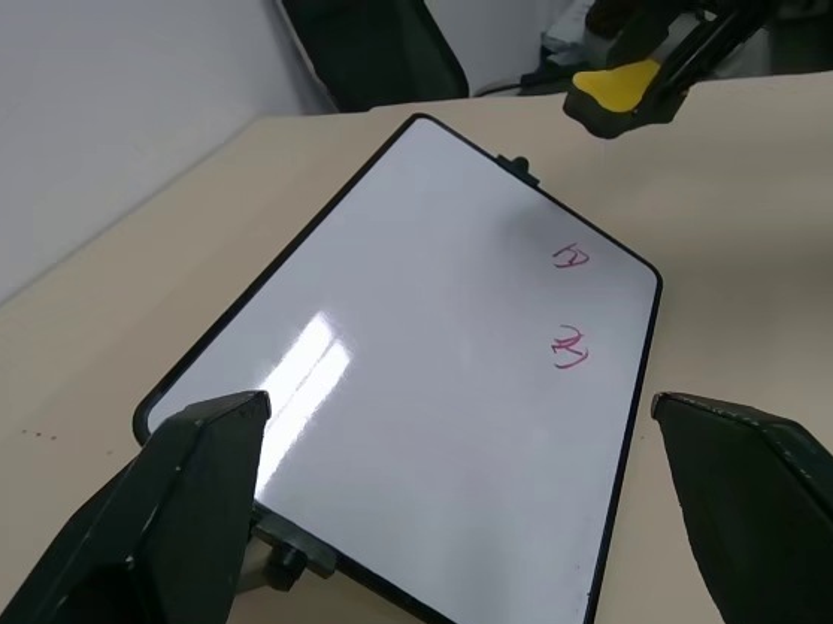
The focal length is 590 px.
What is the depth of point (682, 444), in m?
0.095
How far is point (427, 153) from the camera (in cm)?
37.6
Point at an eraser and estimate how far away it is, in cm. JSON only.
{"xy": [612, 84], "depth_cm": 29.3}
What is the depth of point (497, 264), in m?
0.349
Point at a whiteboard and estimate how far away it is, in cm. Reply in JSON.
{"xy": [399, 403], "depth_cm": 27.5}
